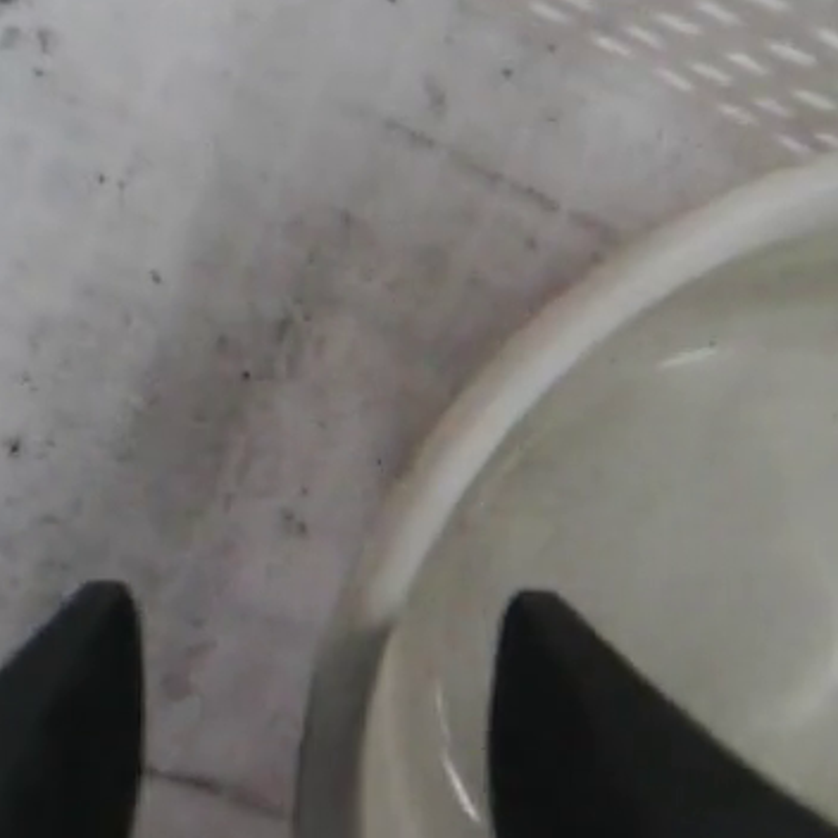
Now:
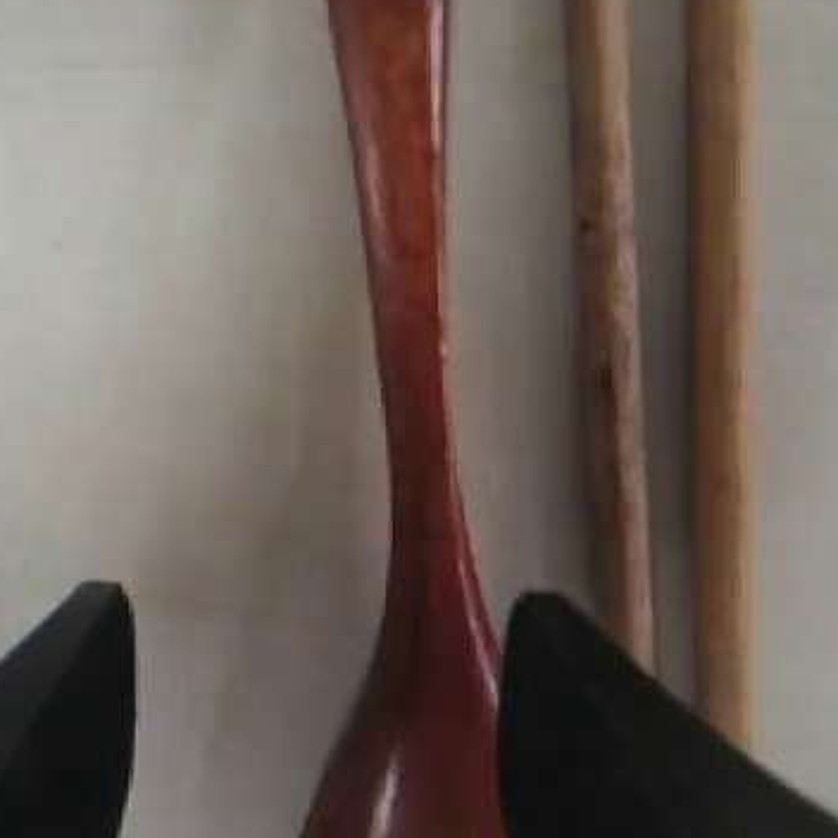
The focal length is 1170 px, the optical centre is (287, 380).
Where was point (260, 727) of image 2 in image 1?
out of view
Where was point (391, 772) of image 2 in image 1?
out of view
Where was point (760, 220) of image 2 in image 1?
out of view
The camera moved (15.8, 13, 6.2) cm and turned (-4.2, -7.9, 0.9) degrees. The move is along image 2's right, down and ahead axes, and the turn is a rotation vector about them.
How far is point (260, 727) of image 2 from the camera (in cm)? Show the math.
Same point in image 1: out of view, so can't triangulate
Depth by eye: about 14.3 cm
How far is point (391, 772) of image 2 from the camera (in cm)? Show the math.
Same point in image 1: out of view, so can't triangulate
Depth by eye: about 13.1 cm
